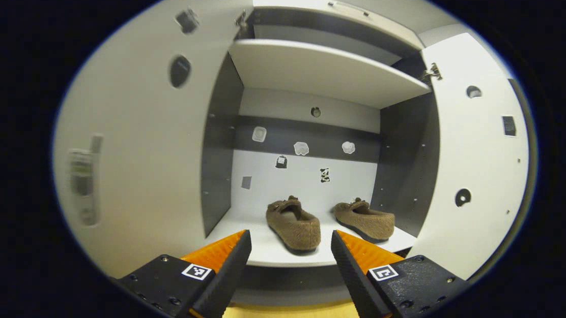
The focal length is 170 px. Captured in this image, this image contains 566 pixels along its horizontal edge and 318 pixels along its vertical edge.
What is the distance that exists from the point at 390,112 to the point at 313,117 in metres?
0.27

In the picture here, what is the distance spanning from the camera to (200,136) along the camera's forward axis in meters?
0.20

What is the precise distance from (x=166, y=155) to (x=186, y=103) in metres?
0.07

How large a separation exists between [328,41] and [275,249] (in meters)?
0.64

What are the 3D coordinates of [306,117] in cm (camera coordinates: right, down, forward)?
(7.1, -14.8, 48.6)

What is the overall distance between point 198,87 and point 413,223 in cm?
53.8

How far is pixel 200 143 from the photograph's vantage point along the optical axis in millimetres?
207

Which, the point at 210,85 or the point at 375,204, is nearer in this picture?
the point at 210,85

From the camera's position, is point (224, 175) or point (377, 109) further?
point (377, 109)

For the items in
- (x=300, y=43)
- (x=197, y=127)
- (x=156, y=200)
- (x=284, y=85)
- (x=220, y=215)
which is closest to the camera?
(x=156, y=200)

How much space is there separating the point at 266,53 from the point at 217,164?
0.30m

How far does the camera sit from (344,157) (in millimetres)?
496

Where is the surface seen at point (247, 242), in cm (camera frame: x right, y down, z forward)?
(-3.6, 9.0, 13.4)

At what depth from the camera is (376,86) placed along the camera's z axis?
33.9 centimetres

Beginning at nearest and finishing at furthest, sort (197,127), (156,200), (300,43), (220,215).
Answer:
(156,200) → (197,127) → (300,43) → (220,215)

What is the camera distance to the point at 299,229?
0.26 metres

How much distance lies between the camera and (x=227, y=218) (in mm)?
393

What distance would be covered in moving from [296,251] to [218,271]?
0.24m

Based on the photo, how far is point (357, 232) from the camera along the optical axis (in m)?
0.34

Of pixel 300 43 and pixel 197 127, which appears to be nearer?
pixel 197 127

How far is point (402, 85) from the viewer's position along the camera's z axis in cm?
28.9

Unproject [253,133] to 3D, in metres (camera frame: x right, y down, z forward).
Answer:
(-0.088, -0.086, 0.478)

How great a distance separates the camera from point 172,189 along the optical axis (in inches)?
5.66
